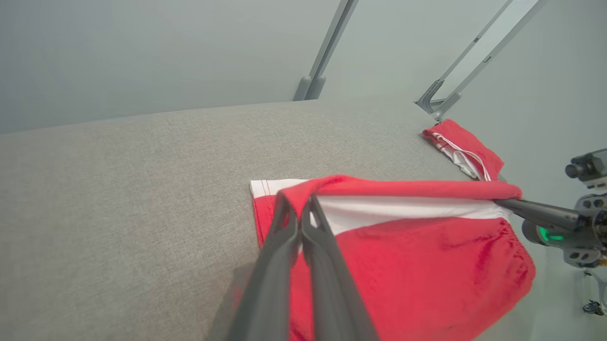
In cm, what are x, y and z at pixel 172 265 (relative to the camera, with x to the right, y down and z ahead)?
(-9.9, 7.7, 17.7)

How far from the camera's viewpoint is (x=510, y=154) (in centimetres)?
104.8

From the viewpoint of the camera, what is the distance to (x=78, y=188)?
0.188 m

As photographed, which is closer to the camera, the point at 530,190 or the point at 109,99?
the point at 109,99

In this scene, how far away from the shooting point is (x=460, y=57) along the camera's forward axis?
1175 millimetres

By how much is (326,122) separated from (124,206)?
0.283 m

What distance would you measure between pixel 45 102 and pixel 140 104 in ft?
0.490

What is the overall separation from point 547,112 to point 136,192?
1.403 m

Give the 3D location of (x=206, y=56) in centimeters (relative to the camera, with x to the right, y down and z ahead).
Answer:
(-20.3, -23.2, 49.3)

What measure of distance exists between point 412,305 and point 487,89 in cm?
128.6

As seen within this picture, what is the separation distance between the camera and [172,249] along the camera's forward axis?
184 millimetres

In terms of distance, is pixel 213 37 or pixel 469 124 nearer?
pixel 213 37

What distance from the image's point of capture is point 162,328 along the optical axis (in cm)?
15.3

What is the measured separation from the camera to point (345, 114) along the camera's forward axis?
41.4 cm

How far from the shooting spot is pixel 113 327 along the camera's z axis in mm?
144

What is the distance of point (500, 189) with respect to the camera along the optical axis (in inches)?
10.41

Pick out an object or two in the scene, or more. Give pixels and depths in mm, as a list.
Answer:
- garment (427,265): 239 mm
